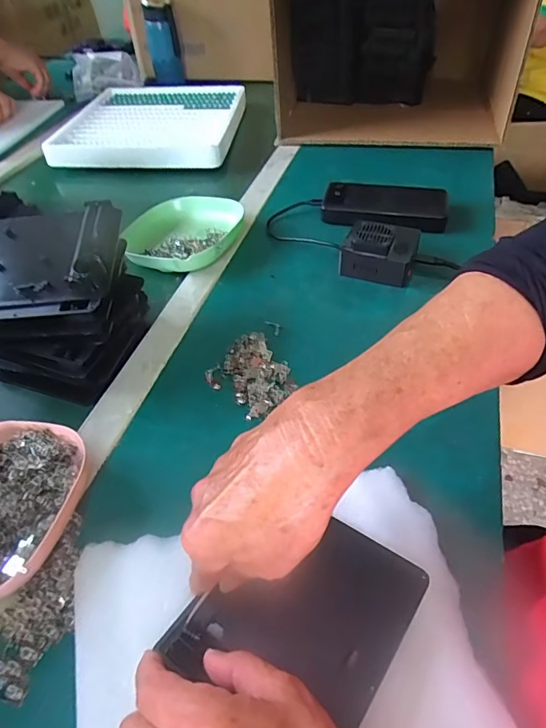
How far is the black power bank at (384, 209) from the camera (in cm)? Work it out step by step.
Edges: (321, 202), (447, 212)
Physical size ~ 16.5 cm
Size in the image = sqrt((447 - 321)**2 + (212 - 202)**2) = 126 px
Focal length ~ 470 px
Distance = focal length * physical size / size in the image = 470 * 16.5 / 126 = 61.5 cm
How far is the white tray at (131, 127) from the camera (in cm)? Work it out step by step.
Edges: (51, 135), (236, 135)
Physical size ~ 32.8 cm
Size in the image = 236 - 51 = 185 px
Distance = focal length * physical size / size in the image = 470 * 32.8 / 185 = 83.3 cm
